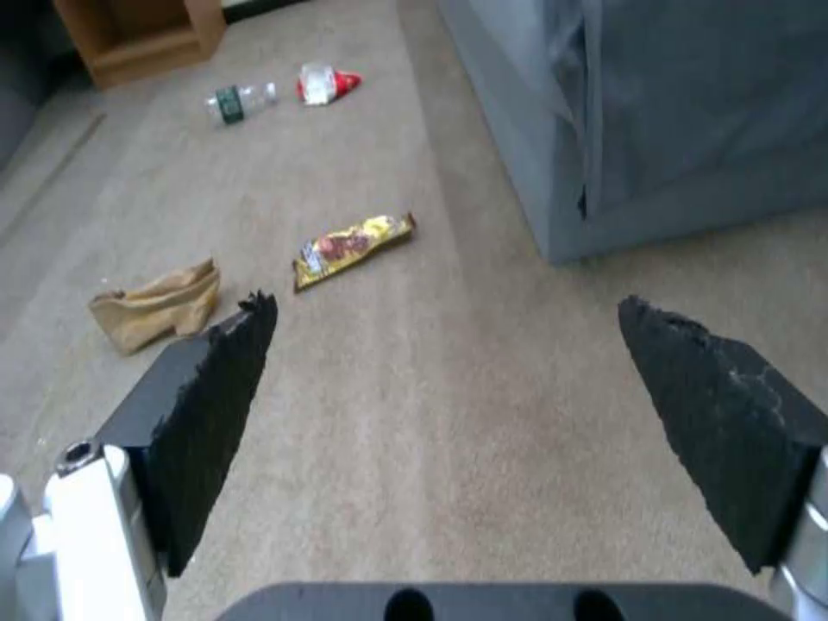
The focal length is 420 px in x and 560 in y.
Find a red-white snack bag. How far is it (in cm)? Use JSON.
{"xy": [320, 84], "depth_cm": 104.9}
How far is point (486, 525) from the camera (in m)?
0.405
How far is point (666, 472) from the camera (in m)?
0.405
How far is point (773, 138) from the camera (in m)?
0.449
